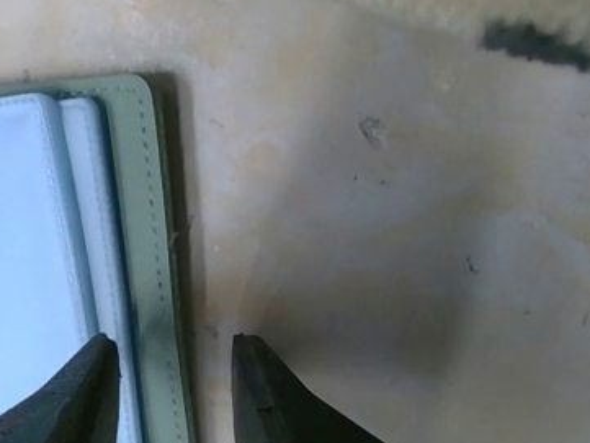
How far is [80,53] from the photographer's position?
0.486 feet

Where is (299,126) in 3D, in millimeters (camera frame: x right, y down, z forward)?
(0, -18, 138)

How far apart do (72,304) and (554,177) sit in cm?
9.8

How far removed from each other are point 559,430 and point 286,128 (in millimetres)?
76

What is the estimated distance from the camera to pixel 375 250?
139mm

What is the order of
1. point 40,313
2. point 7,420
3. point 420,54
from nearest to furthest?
1. point 7,420
2. point 420,54
3. point 40,313

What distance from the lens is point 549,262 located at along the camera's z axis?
0.428 ft

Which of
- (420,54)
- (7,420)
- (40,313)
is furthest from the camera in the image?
(40,313)

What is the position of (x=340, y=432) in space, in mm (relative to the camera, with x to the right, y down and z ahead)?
(6, 28, 93)

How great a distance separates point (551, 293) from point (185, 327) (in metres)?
0.074

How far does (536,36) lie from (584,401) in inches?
3.81

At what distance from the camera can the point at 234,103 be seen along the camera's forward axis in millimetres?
141

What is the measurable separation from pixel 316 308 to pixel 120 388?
0.155 feet

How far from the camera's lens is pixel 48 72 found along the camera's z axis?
152 millimetres

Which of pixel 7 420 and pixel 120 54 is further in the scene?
pixel 120 54

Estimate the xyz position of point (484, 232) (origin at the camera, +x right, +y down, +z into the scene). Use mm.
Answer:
(33, 2, 132)

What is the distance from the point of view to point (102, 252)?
145 mm

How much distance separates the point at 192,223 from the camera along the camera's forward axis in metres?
0.149

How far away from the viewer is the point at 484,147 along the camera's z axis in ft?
0.424

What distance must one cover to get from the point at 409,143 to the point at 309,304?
38 millimetres

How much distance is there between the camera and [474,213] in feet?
0.433

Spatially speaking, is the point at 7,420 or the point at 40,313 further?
the point at 40,313

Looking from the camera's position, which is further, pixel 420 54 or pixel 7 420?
pixel 420 54
